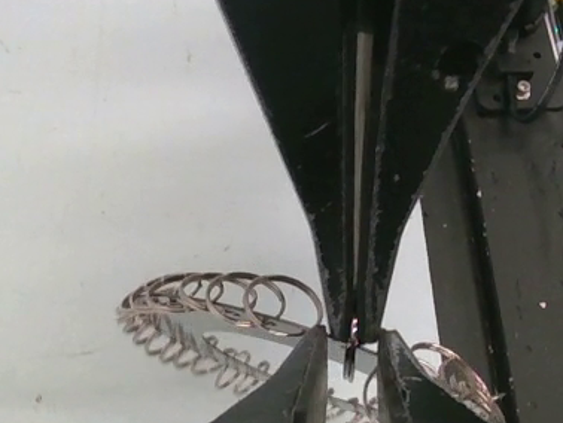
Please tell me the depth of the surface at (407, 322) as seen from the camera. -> 37.0 centimetres
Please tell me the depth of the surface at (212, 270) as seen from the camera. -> 39.3 centimetres
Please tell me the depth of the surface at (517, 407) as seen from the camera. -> 33.5 centimetres
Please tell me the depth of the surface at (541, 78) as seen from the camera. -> 44.4 centimetres
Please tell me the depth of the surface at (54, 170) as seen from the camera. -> 43.5 centimetres
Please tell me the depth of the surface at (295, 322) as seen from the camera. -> 37.5 centimetres
